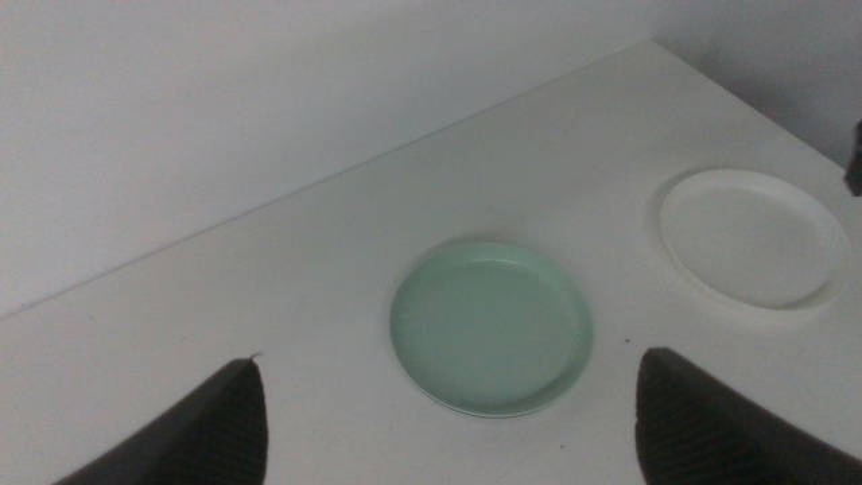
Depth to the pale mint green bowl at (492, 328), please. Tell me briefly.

578 millimetres from the camera.

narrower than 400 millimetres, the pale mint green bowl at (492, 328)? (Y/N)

Y

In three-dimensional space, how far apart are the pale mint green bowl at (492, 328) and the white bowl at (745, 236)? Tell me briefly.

Just about 284 millimetres.

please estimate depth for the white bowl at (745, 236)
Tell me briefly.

Looks like 630 millimetres.

